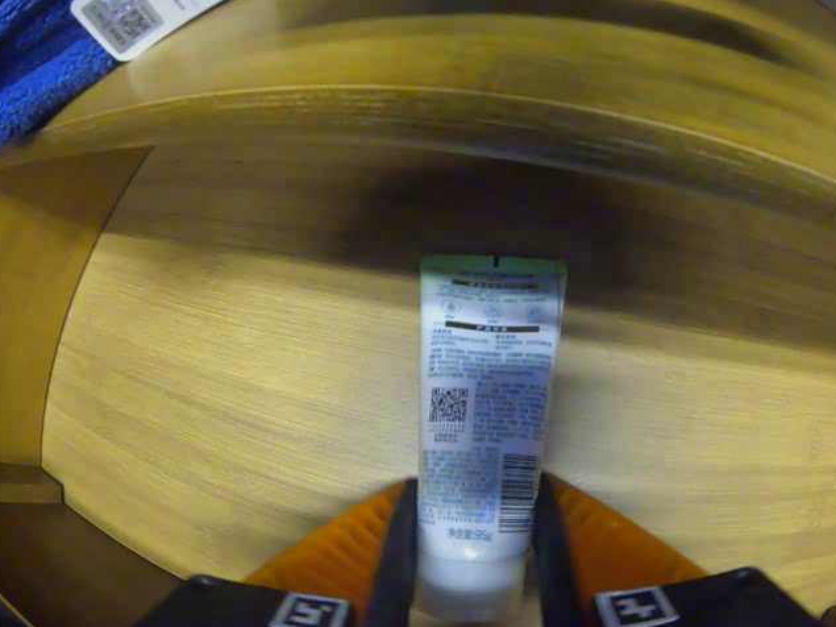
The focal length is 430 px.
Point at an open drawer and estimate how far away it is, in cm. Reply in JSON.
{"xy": [203, 408], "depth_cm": 15.6}
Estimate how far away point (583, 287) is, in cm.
17.0
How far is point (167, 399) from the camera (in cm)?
15.6
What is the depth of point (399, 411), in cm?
15.7
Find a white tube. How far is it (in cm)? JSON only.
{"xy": [486, 408], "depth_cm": 12.3}
